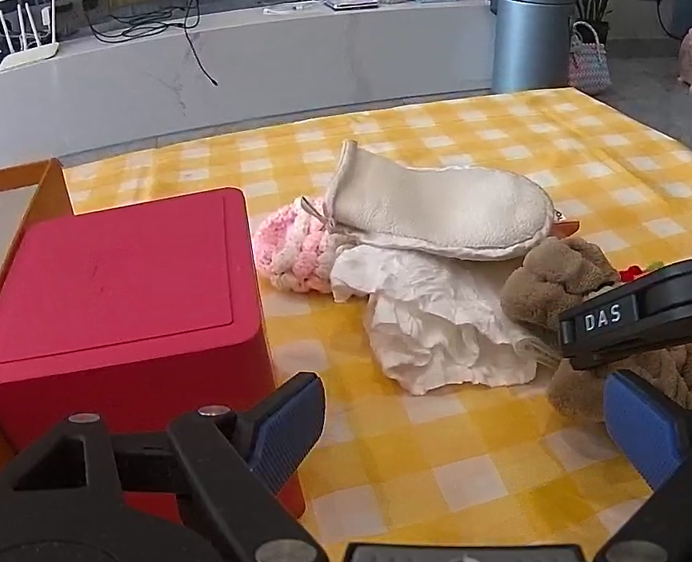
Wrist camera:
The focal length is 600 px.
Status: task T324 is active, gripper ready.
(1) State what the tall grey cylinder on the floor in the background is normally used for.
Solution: Holding rubbish
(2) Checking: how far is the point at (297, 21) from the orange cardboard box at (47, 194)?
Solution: Straight line: 1.42 m.
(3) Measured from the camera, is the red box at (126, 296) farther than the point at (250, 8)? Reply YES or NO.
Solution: NO
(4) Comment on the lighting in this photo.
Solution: Fairly bright and even indoor light
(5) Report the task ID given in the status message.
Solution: T324
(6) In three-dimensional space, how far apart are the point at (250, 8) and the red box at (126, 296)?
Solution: About 1.74 m, straight-line.
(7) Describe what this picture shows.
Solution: A gripper with blue pads reaches over a yellow checked tablecloth holding a red box, a cream pouch-like item, crumpled white material, a pink and white knitted item and something brown and fluffy.
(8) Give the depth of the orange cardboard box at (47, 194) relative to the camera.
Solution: Approximately 0.30 m.
